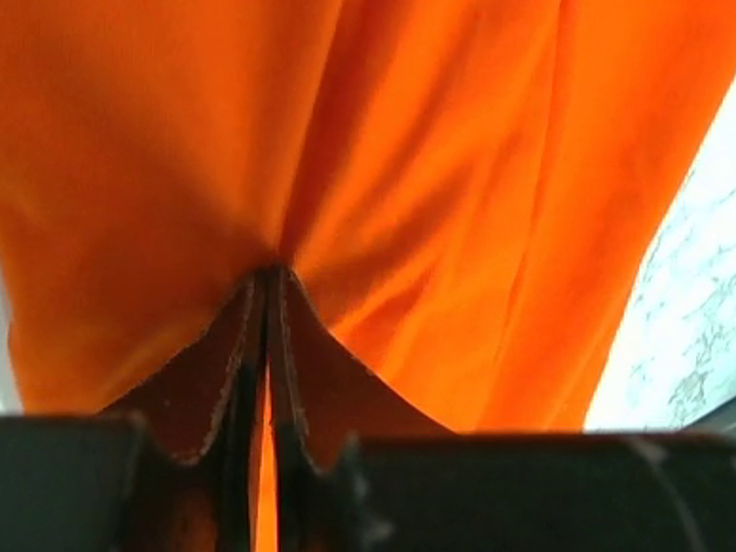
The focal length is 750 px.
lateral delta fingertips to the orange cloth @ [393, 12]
Right 23 mm

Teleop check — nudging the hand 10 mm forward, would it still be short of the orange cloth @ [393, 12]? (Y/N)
Y

